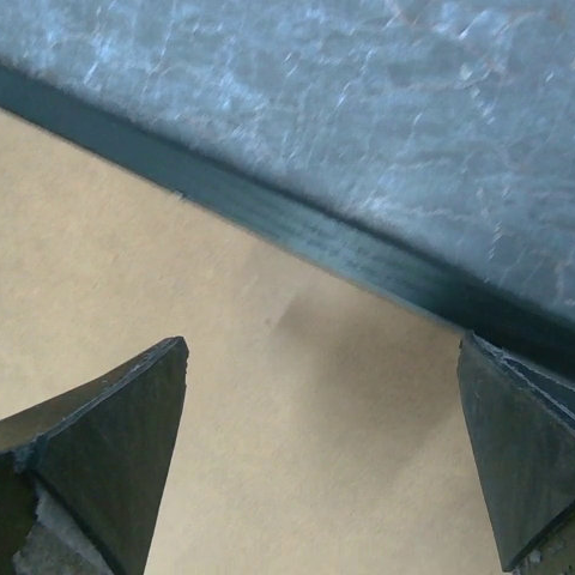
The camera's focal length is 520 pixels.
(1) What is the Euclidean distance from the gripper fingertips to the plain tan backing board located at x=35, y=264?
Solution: approx. 14.8 cm
